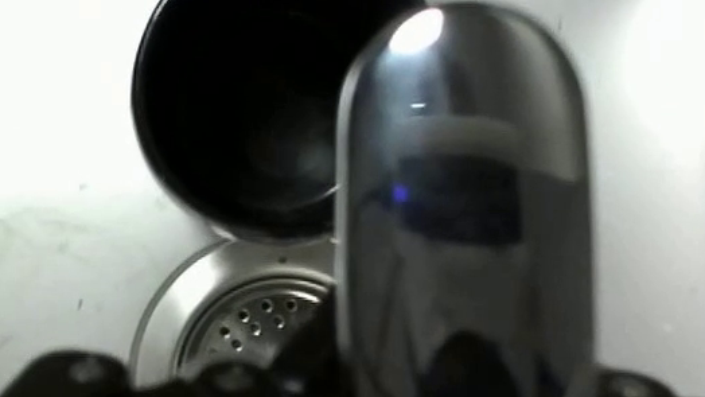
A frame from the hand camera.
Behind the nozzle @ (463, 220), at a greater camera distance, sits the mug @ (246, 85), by 21.1 cm.
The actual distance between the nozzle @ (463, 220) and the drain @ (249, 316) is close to 27.1 cm.
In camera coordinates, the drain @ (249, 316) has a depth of 39.2 cm.
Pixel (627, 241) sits 40.2 cm from the camera.
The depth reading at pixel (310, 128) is 36.9 cm.
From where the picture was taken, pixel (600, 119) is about 40.4 cm away.
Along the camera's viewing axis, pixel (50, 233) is 38.4 cm out.
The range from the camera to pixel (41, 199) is 38.4 cm.
